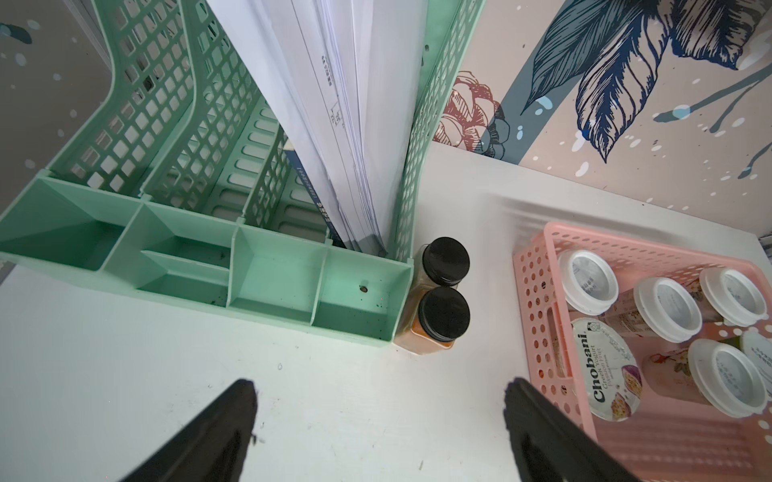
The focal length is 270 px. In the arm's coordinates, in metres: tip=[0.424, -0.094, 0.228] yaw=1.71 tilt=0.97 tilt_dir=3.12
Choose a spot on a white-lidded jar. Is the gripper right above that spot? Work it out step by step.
White-lidded jar: pixel (591, 286)
Where the gripper would land: (334, 387)
Error right in the image ≈ 0.281 m
Error up in the image ≈ 0.094 m
Image right, in the arm's axes = (cos(yaw), sin(yaw)) = (cos(1.71), sin(1.71)) = (-0.139, 0.990)
Image up, in the arm's axes = (-sin(yaw), cos(yaw)) = (-0.990, -0.139)
Move = error right × image right + error up × image up = 0.281 × (-0.139, 0.990) + 0.094 × (-0.990, -0.139) = (-0.132, 0.265) m
New position = tip + move = (0.424, -0.094) + (-0.132, 0.265) = (0.292, 0.171) m
Length of the move = √((-0.132)² + 0.265²) = 0.296 m
Lined up (within 0.02 m)? 0.296 ≥ 0.02, so no
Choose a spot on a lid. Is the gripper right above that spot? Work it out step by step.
Lid: pixel (607, 360)
Where the gripper would land: (334, 387)
Error right in the image ≈ 0.291 m
Error up in the image ≈ 0.022 m
Image right, in the arm's axes = (cos(yaw), sin(yaw)) = (cos(1.71), sin(1.71)) = (-0.139, 0.990)
Image up, in the arm's axes = (-sin(yaw), cos(yaw)) = (-0.990, -0.139)
Move = error right × image right + error up × image up = 0.291 × (-0.139, 0.990) + 0.022 × (-0.990, -0.139) = (-0.062, 0.285) m
New position = tip + move = (0.424, -0.094) + (-0.062, 0.285) = (0.362, 0.191) m
Length of the move = √((-0.062)² + 0.285²) = 0.292 m
Lined up (within 0.02 m)? 0.292 ≥ 0.02, so no
